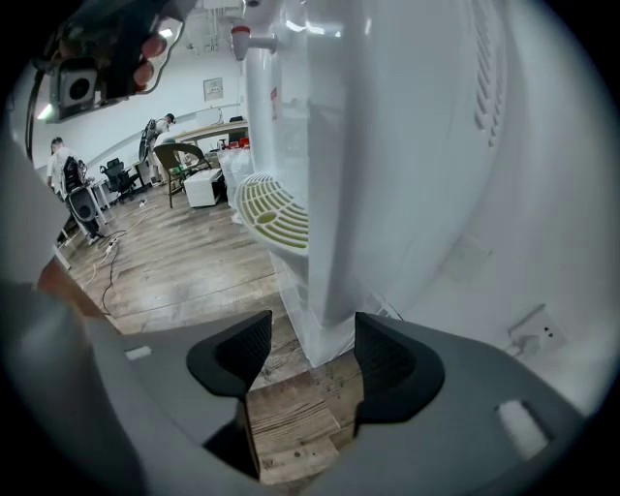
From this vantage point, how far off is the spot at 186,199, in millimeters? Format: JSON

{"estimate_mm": 1359}

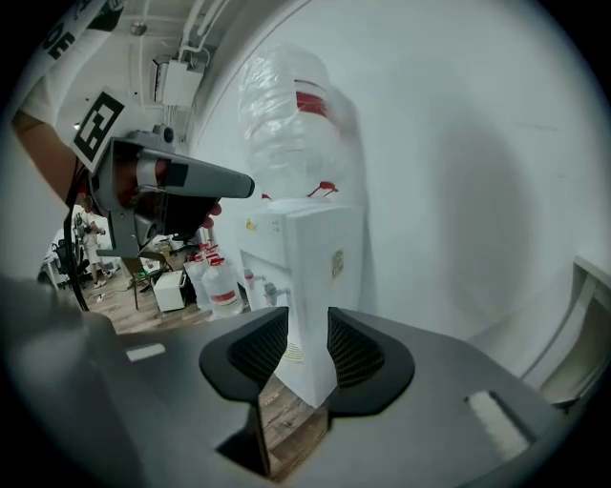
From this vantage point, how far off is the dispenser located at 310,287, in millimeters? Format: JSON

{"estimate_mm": 261}

